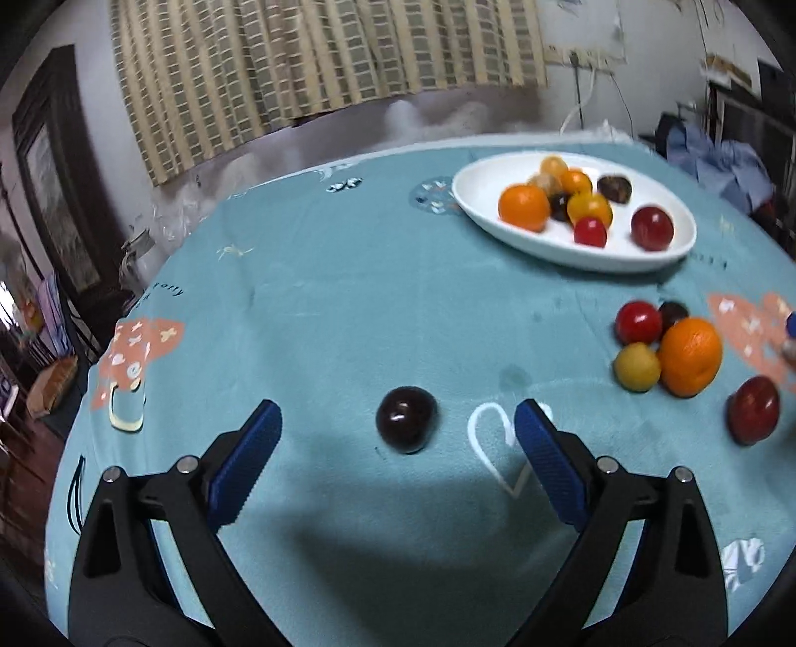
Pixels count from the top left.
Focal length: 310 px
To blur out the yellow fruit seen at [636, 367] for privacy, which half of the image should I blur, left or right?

right

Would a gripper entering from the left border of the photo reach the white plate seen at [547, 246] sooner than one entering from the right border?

no

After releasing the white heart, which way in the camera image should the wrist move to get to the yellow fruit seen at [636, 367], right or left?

right

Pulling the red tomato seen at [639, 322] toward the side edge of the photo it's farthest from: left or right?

left

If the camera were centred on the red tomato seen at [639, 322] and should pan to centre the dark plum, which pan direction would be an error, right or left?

right

